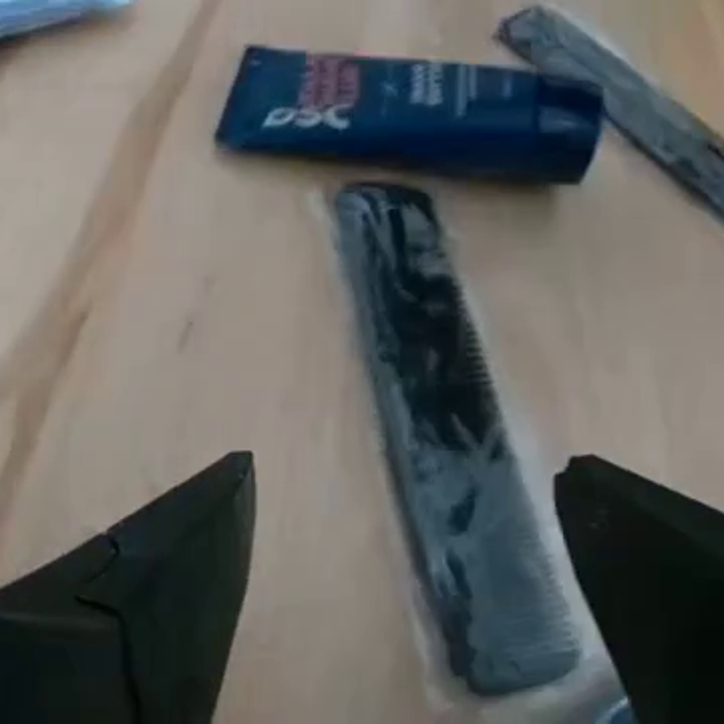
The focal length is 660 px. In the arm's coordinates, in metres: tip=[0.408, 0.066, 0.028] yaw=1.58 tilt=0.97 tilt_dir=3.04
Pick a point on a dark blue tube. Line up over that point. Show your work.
Dark blue tube: at (397, 113)
Going straight down, the gripper lands at: (369, 540)
Error right in the image ≈ 0.004 m
Error up in the image ≈ 0.108 m
Image right, in the arm's axes = (cos(yaw), sin(yaw)) = (cos(1.58), sin(1.58)) = (-0.009, 1.000)
Image up, in the arm's axes = (-sin(yaw), cos(yaw)) = (-1.000, -0.009)
Move = error right × image right + error up × image up = 0.004 × (-0.009, 1.000) + 0.108 × (-1.000, -0.009) = (-0.108, 0.003) m
Goal = tip + move = (0.408, 0.066) + (-0.108, 0.003) = (0.300, 0.069) m
Length of the move = √((-0.108)² + 0.003²) = 0.108 m
Already lined up (within 0.02 m)? 0.108 ≥ 0.02, so no
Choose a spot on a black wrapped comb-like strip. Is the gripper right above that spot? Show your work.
Black wrapped comb-like strip: at (437, 481)
Going straight down, the gripper lands at: (369, 540)
Error right in the image ≈ 0.014 m
Error up in the image ≈ 0.013 m
Image right, in the arm's axes = (cos(yaw), sin(yaw)) = (cos(1.58), sin(1.58)) = (-0.009, 1.000)
Image up, in the arm's axes = (-sin(yaw), cos(yaw)) = (-1.000, -0.009)
Move = error right × image right + error up × image up = 0.014 × (-0.009, 1.000) + 0.013 × (-1.000, -0.009) = (-0.013, 0.014) m
Goal = tip + move = (0.408, 0.066) + (-0.013, 0.014) = (0.395, 0.080) m
Length of the move = √((-0.013)² + 0.014²) = 0.019 m
Lined up (within 0.02 m)? 0.019 < 0.02, so yes
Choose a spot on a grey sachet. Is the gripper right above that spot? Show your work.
Grey sachet: at (660, 131)
Going straight down, the gripper lands at: (369, 540)
Error right in the image ≈ 0.101 m
Error up in the image ≈ 0.145 m
Image right, in the arm's axes = (cos(yaw), sin(yaw)) = (cos(1.58), sin(1.58)) = (-0.009, 1.000)
Image up, in the arm's axes = (-sin(yaw), cos(yaw)) = (-1.000, -0.009)
Move = error right × image right + error up × image up = 0.101 × (-0.009, 1.000) + 0.145 × (-1.000, -0.009) = (-0.146, 0.100) m
Goal = tip + move = (0.408, 0.066) + (-0.146, 0.100) = (0.262, 0.166) m
Length of the move = √((-0.146)² + 0.100²) = 0.177 m
Lined up (within 0.02 m)? 0.177 ≥ 0.02, so no
